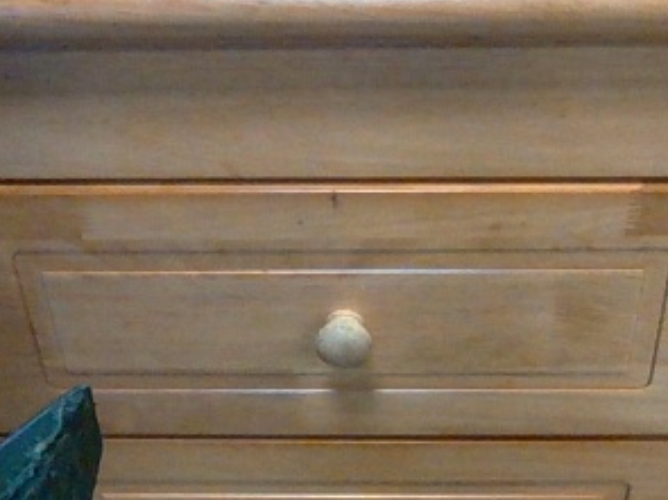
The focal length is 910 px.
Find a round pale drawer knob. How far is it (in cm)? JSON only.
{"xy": [345, 342], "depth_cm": 40.5}
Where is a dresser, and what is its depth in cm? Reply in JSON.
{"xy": [415, 164], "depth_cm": 37.9}
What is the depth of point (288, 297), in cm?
41.3
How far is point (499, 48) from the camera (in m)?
0.350
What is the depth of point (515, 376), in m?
0.436
